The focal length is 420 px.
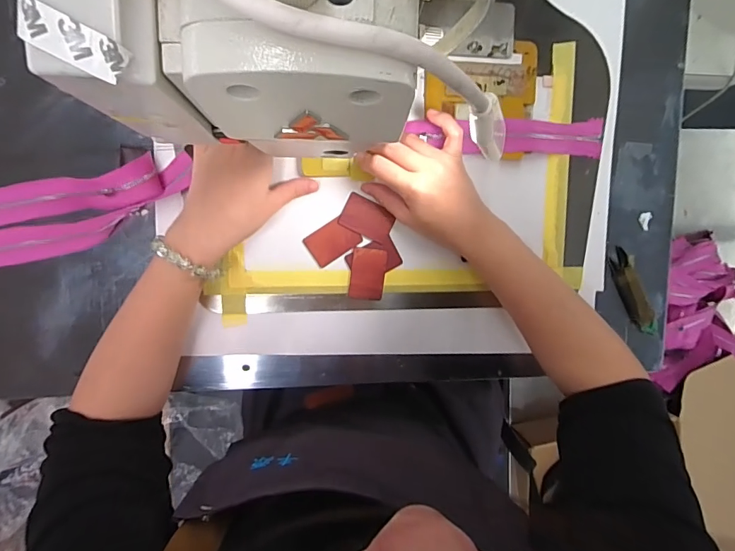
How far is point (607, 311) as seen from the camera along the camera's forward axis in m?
0.468

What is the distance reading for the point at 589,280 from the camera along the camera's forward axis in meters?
0.460

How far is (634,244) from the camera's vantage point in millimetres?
457

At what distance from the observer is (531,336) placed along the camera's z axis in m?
0.404

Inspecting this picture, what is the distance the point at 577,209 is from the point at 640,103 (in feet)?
0.424

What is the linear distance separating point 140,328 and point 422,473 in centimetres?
26.2

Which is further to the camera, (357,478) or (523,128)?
(523,128)

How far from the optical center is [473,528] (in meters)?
0.285

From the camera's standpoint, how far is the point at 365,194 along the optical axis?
0.414 meters

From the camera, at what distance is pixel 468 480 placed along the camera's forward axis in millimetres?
328

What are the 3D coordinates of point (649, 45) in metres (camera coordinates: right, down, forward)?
(0.298, -0.243, 0.441)

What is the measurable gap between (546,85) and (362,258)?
26.0 centimetres

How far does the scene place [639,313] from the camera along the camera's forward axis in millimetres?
462

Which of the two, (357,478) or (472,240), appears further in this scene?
(472,240)

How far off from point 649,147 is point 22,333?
26.21 inches

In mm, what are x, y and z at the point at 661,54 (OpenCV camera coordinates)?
(312, -236, 444)

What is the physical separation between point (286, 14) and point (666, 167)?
47.5cm

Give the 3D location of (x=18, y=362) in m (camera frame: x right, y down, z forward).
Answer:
(-0.338, 0.084, 0.405)

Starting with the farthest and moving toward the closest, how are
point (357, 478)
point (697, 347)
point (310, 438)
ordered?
point (697, 347) > point (310, 438) > point (357, 478)

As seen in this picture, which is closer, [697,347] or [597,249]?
[597,249]

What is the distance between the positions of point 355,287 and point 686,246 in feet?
2.118

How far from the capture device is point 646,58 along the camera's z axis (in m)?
0.440

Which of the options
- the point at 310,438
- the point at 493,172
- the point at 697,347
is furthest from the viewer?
the point at 697,347
